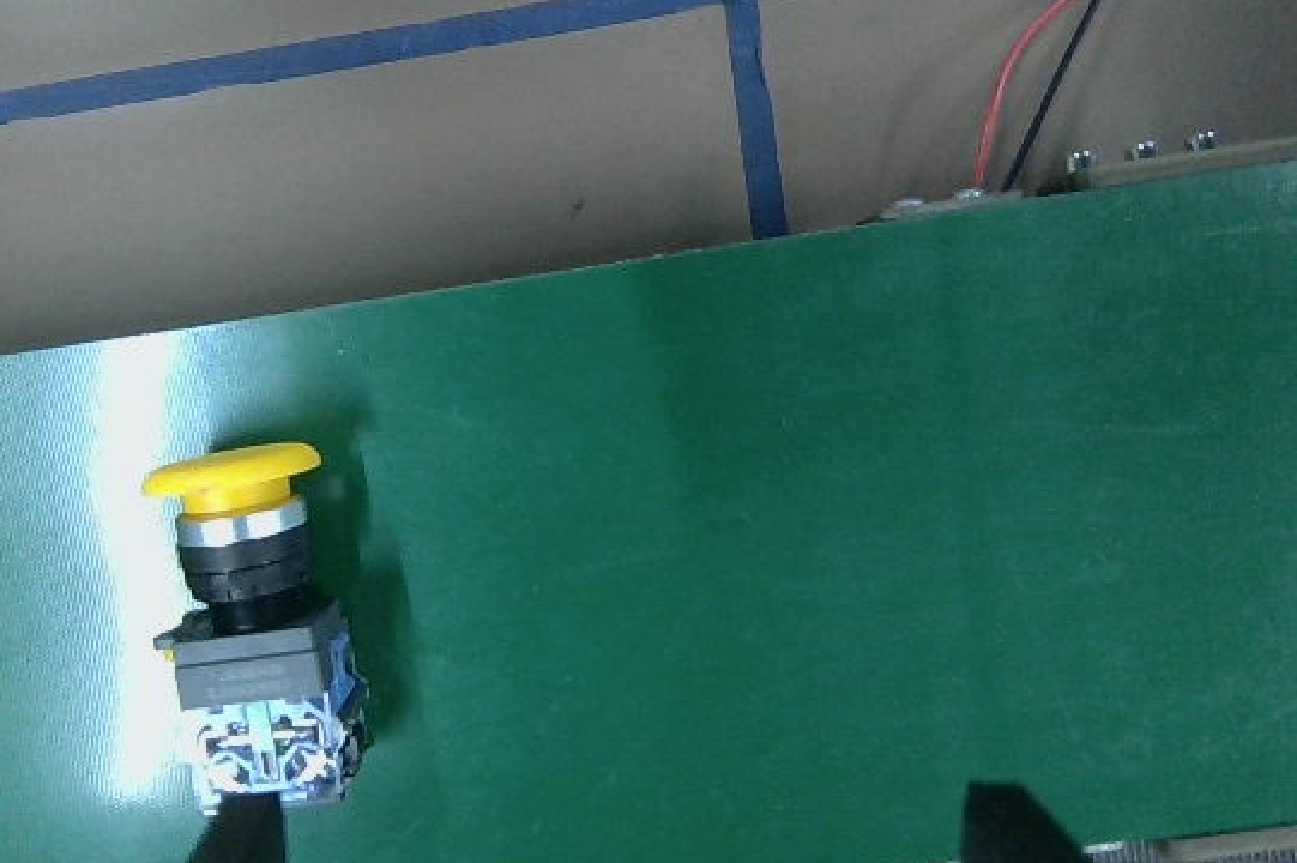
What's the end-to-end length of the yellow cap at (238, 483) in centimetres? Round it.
4
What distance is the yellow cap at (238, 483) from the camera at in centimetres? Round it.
25
